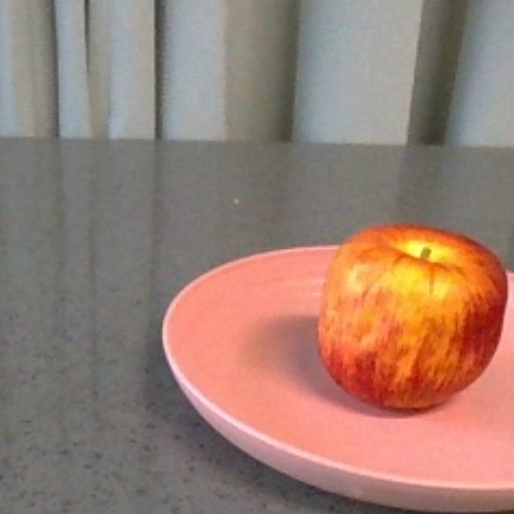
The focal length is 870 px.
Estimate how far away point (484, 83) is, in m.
0.69
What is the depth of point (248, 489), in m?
0.30
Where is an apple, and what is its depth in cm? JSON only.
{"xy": [410, 313], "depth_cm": 30.6}
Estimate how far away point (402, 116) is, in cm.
70.8
